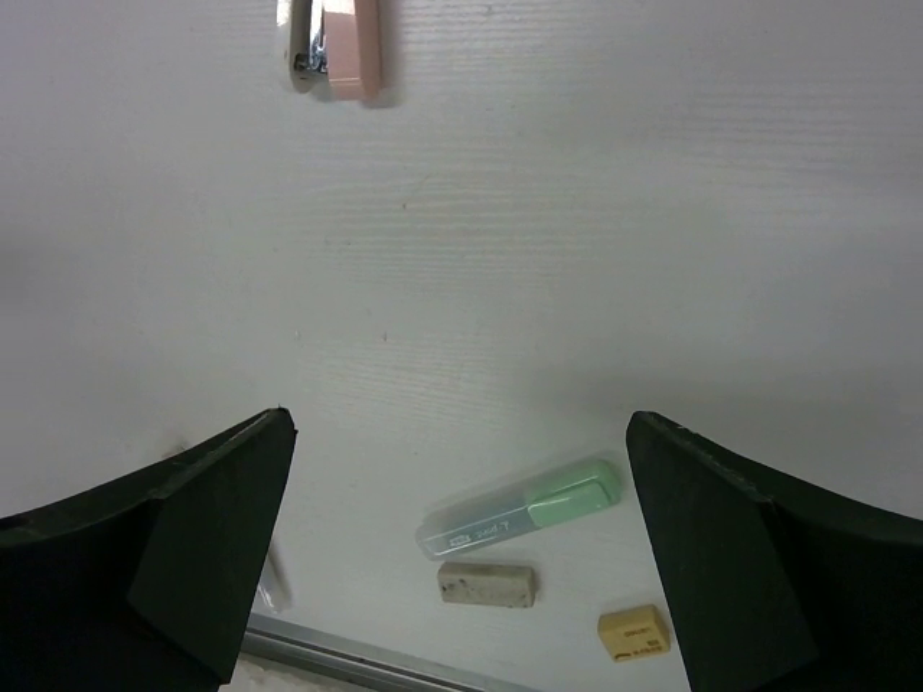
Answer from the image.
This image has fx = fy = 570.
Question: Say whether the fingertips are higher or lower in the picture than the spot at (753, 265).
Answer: Lower

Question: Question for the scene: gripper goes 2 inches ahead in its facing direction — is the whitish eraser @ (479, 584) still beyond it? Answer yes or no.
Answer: No

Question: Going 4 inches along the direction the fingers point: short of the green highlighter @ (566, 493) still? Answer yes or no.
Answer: No

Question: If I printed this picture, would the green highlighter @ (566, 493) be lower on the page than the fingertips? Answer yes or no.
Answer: Yes

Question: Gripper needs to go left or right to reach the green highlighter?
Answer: Right

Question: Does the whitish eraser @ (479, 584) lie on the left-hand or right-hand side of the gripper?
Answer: Right

